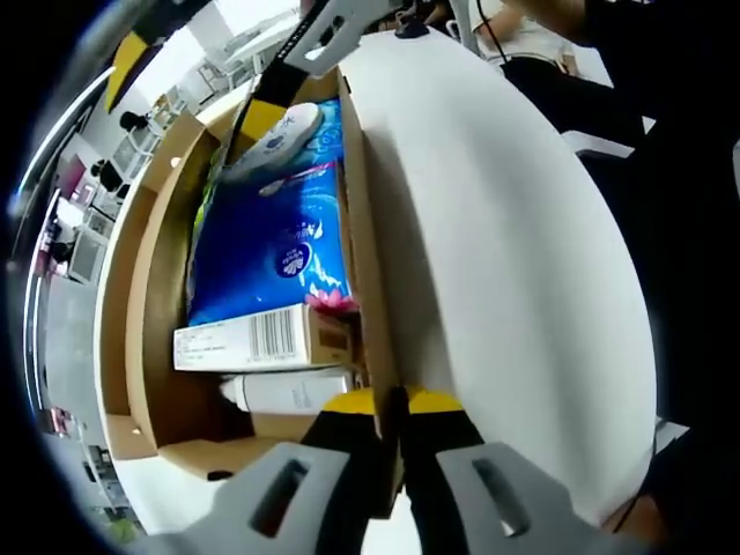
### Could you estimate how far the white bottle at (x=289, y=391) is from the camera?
Somewhere near 0.130 m.

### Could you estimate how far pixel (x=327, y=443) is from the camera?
Somewhere near 0.062 m.

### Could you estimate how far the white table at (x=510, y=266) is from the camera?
Somewhere near 0.160 m.

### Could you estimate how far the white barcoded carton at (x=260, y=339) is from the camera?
Somewhere near 0.106 m.

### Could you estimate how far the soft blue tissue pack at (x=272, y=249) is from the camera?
Somewhere near 0.128 m.

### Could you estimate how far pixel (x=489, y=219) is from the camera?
Somewhere near 0.173 m.

